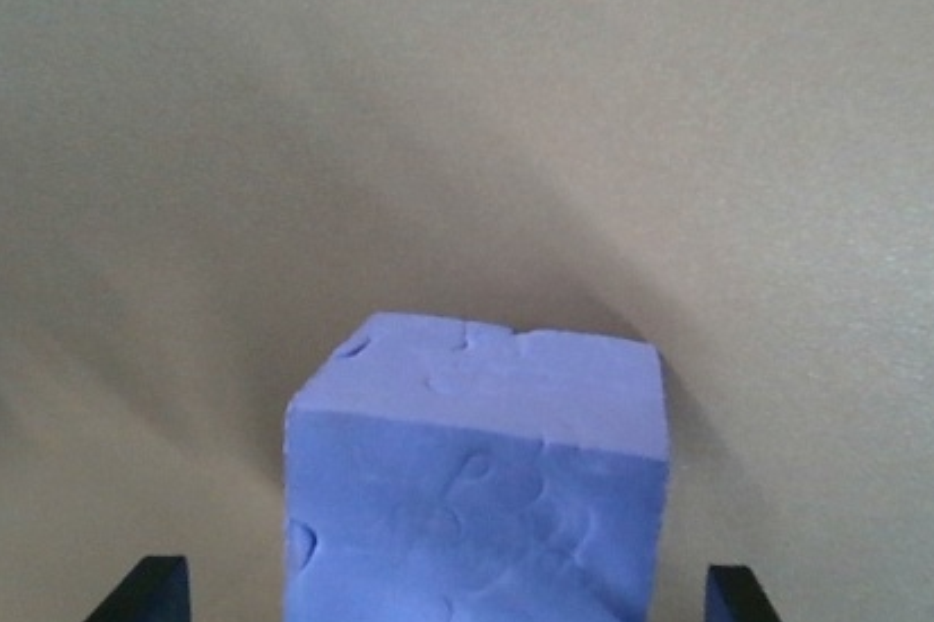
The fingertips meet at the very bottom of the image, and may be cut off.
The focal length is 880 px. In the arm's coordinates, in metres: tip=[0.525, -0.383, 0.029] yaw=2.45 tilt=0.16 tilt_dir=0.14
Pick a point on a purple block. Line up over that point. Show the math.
Purple block: pixel (473, 550)
Going straight down, the gripper lands at: (449, 608)
Gap right in the picture: about 0.009 m
Gap up in the picture: about 0.025 m
Picture right, in the arm's axes = (cos(yaw), sin(yaw)) = (cos(2.45), sin(2.45)) = (-0.770, 0.638)
Picture up, in the arm's axes = (-sin(yaw), cos(yaw)) = (-0.638, -0.770)
Move = gap right * picture right + gap up * picture up = 0.009 * (-0.770, 0.638) + 0.025 * (-0.638, -0.770) = (-0.023, -0.014) m
Goal = tip + move = (0.525, -0.383) + (-0.023, -0.014) = (0.502, -0.397) m
Distance to move = sqrt((-0.023)^2 + (-0.014)^2) = 0.027 m
Lined up to begin with (within 0.02 m)? 0.027 >= 0.02, so no
